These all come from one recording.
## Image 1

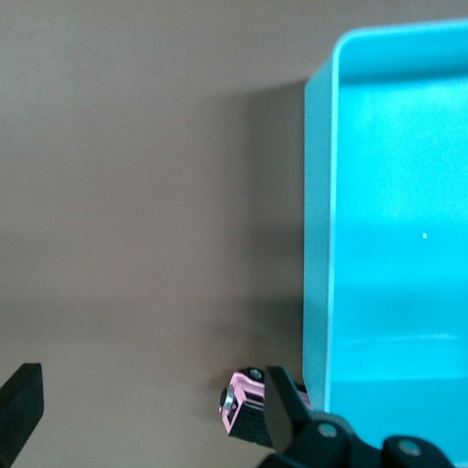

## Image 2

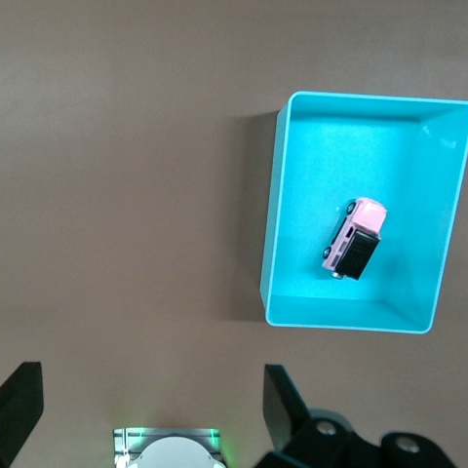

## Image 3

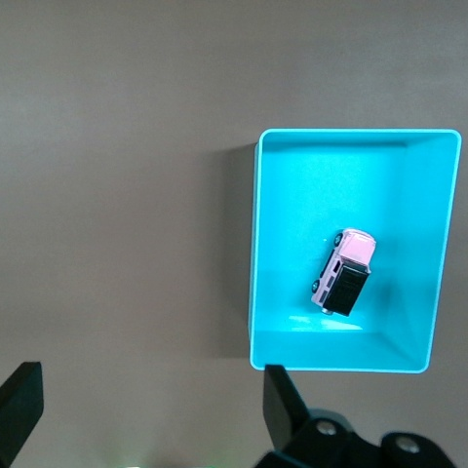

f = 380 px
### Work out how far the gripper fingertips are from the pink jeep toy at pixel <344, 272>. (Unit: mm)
435 mm

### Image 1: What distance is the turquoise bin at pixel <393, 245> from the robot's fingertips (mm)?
274 mm

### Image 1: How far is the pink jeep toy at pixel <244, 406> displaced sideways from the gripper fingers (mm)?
66 mm to the right

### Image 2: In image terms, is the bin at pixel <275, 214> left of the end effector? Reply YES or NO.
NO

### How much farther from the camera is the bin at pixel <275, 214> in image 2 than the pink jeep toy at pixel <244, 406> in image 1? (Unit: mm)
197 mm

